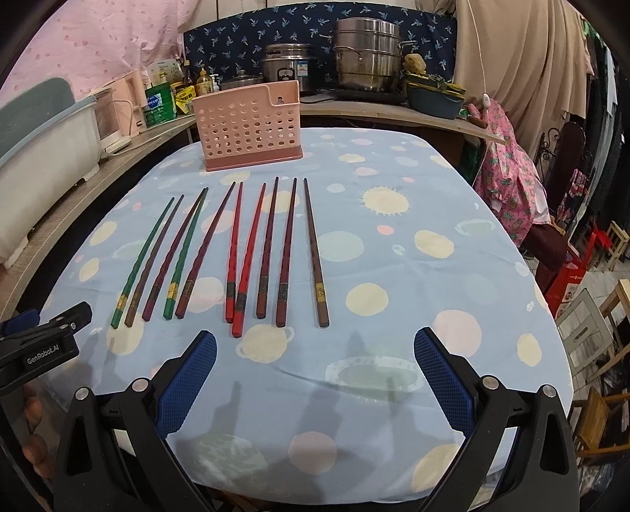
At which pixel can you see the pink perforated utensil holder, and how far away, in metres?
(252,126), 0.357 metres

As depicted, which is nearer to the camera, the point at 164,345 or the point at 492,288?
the point at 164,345

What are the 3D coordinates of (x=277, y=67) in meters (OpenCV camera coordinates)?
(-0.160, -0.800, 0.740)

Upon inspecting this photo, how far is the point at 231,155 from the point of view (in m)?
0.390

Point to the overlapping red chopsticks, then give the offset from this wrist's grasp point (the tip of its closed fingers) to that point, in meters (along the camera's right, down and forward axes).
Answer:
(245, 269), offset (-0.067, -0.032, 0.093)

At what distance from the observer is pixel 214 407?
5.45 inches

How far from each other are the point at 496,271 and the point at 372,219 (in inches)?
6.16

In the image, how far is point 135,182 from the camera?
0.433 meters

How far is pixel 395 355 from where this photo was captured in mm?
164

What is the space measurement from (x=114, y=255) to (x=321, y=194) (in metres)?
0.307

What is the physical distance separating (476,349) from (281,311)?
164mm

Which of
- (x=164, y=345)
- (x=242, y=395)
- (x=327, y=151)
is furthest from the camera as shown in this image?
(x=327, y=151)

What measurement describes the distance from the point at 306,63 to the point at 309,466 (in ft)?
3.750

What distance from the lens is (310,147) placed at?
1.487ft

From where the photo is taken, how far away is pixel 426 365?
0.314 ft

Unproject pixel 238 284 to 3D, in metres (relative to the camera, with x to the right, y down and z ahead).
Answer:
(-0.072, 0.018, 0.217)

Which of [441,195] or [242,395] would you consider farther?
[441,195]

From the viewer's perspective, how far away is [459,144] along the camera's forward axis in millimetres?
740

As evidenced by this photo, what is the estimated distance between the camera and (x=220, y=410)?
13.8 cm

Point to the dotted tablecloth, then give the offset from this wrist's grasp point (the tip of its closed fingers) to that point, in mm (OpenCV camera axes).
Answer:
(414, 244), offset (102, -58, 115)
